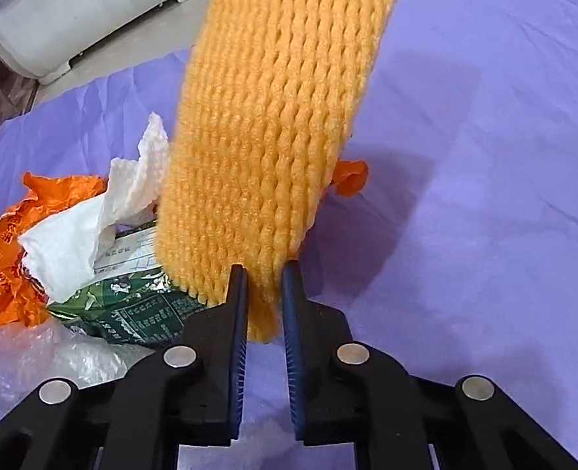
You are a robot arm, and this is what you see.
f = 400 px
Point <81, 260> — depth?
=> 16.6 cm
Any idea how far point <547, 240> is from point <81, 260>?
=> 21.6 cm
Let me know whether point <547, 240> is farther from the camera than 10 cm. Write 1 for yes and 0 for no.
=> 1
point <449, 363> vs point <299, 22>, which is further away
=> Point <449, 363>
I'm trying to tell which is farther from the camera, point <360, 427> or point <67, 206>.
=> Point <67, 206>
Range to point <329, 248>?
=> 20.1 cm
